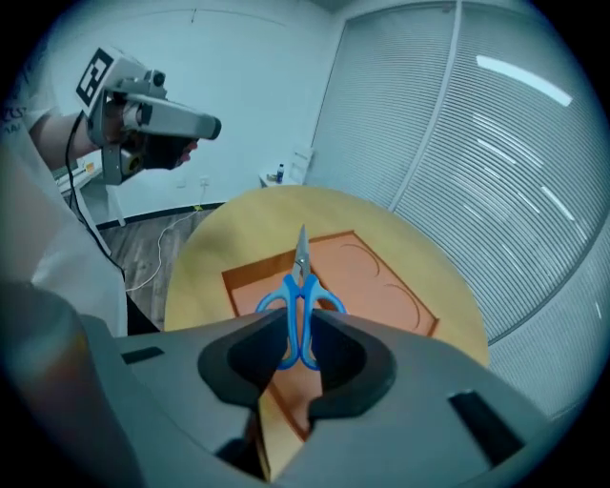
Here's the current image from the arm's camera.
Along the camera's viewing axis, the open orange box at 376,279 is 22.7 cm out.
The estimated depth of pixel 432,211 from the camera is 67.8 cm.
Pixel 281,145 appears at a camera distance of 155.6 cm.
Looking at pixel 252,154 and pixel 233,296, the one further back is pixel 252,154.
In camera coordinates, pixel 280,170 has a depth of 147.7 cm.
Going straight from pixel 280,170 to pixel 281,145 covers 39.6 cm.
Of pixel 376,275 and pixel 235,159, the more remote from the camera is pixel 235,159.
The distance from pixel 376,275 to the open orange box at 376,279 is 0.9 cm.
